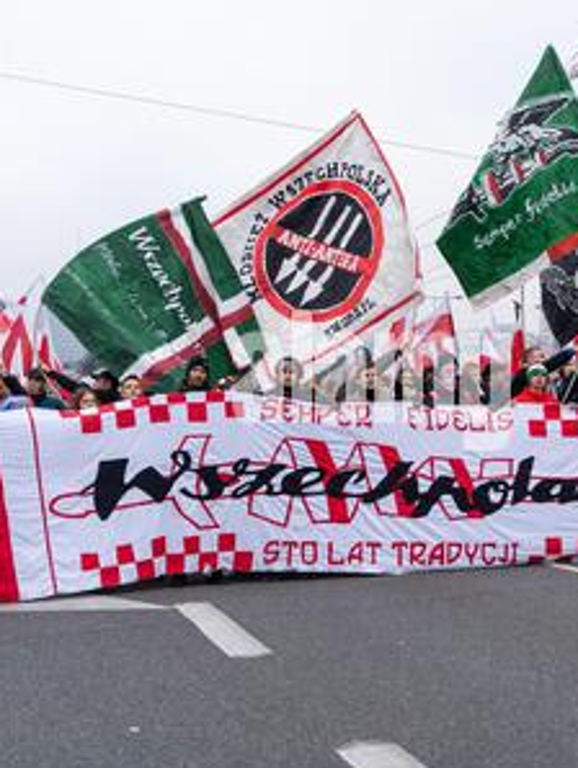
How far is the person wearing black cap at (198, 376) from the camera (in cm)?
927.3
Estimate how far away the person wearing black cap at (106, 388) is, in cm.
980.5
